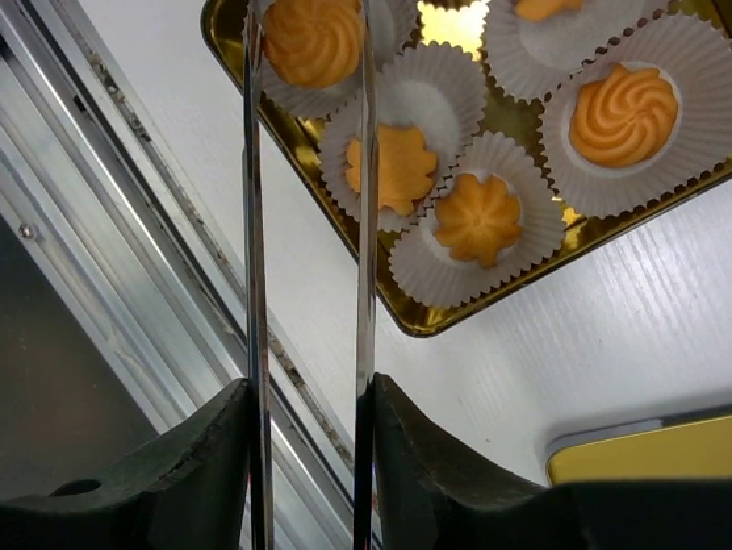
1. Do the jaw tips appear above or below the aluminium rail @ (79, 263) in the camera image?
below
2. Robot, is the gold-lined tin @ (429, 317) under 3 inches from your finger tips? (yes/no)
no
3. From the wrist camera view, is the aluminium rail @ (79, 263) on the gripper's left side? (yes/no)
yes
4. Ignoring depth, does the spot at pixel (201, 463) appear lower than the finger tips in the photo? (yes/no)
yes
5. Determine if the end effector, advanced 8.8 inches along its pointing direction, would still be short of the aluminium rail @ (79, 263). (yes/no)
no
